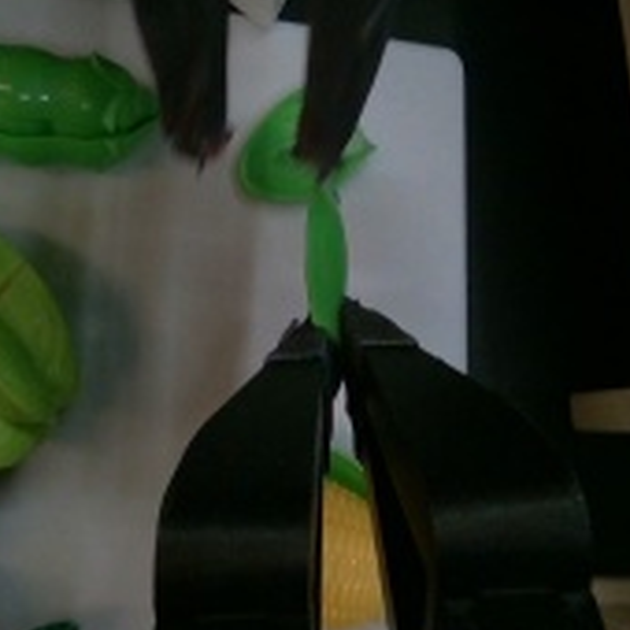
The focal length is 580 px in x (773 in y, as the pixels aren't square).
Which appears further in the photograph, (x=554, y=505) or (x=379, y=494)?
(x=379, y=494)

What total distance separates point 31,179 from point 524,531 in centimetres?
20.7

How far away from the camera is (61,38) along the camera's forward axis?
22.9cm

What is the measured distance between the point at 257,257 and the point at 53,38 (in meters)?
0.106

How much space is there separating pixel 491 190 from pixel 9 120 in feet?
0.639

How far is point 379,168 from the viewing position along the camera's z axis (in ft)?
0.809

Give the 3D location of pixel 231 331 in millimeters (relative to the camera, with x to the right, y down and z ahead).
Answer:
(-32, 5, 227)

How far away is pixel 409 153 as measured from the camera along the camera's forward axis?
0.250m

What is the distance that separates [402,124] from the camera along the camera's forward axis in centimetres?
25.2

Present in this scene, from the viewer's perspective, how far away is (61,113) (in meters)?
0.205

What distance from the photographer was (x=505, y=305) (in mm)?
249

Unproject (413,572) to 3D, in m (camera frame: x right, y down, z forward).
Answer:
(0.018, 0.035, 0.110)

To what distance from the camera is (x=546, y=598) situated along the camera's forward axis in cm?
7.3

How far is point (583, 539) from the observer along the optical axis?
0.240 feet

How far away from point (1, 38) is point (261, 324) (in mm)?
134

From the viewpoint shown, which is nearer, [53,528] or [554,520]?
[554,520]

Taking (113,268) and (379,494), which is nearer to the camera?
(379,494)
